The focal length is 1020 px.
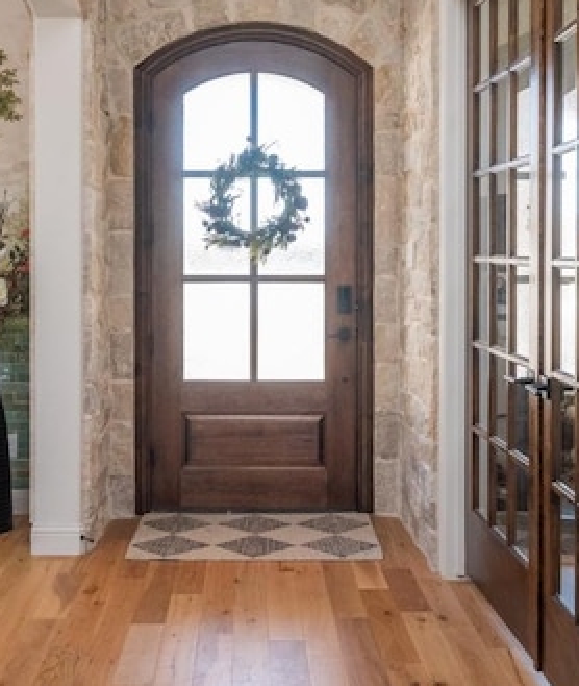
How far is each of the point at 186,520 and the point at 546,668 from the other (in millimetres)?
2132

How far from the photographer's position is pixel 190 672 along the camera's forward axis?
3.03 m

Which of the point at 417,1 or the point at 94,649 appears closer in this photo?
the point at 94,649

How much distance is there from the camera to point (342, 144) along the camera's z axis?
15.7 feet

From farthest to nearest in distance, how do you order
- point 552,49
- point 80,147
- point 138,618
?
point 80,147 > point 138,618 > point 552,49

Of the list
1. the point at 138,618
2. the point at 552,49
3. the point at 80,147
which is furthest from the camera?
the point at 80,147

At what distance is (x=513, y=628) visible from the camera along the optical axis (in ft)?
10.9

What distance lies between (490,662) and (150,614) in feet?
3.74

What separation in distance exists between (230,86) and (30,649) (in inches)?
107

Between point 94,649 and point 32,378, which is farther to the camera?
point 32,378

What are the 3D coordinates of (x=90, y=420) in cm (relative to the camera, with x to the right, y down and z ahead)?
(-84, 32, 431)

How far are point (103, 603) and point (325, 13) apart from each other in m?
2.78

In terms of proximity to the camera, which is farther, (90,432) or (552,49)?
(90,432)

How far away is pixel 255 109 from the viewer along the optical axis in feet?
15.7

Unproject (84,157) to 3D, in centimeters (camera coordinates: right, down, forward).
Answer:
(-84, -76, 414)

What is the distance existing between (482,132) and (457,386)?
951mm

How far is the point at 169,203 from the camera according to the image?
4767 millimetres

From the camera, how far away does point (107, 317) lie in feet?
15.4

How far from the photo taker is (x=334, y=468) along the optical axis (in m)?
4.89

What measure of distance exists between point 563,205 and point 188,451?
2526 millimetres

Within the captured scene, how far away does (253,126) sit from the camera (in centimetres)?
477

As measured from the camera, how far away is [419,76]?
4326 millimetres

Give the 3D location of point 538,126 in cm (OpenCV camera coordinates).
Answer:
(71, -62, 295)
